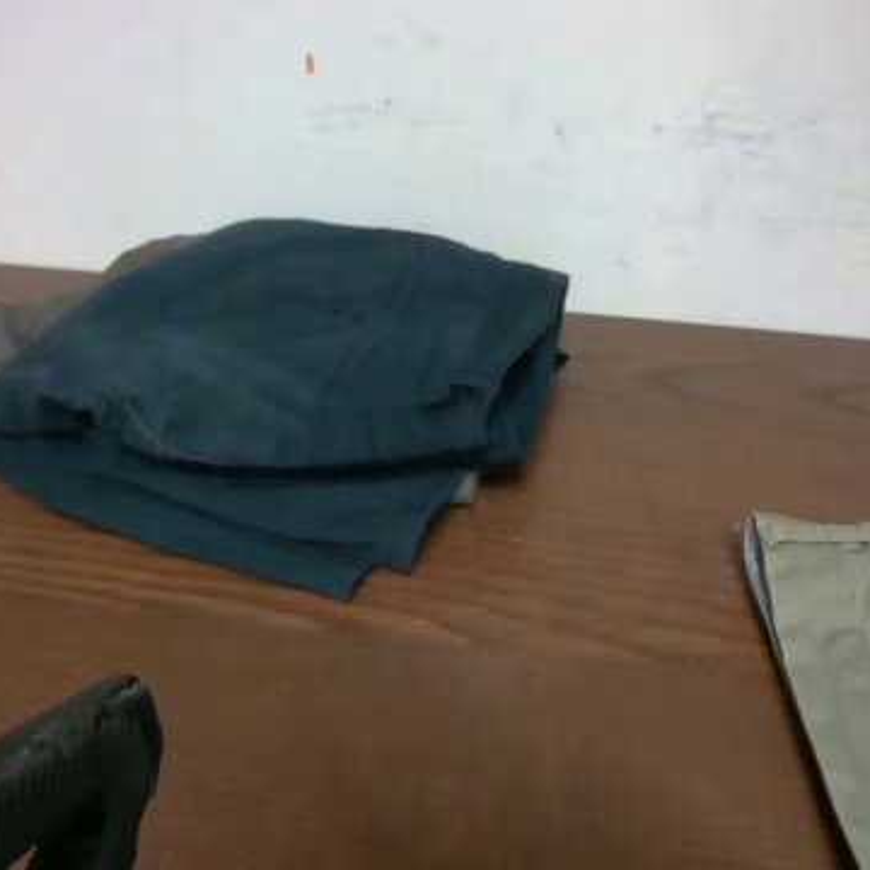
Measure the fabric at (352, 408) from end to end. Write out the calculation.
True size ≈ 25.2 cm
Opposite edges: (59, 321), (522, 459)
Size in the image = √((522 - 59)² + (459 - 321)²) = 483 px
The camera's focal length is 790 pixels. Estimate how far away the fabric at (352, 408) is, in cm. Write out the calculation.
Depth = focal length · true size / size in the image = 790 · 25.2 / 483 = 41.2 cm
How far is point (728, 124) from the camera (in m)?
0.539
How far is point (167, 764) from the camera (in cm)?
26.6
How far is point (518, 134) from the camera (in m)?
0.555
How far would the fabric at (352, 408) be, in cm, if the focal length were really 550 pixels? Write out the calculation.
Depth = focal length · true size / size in the image = 550 · 25.2 / 483 = 28.7 cm
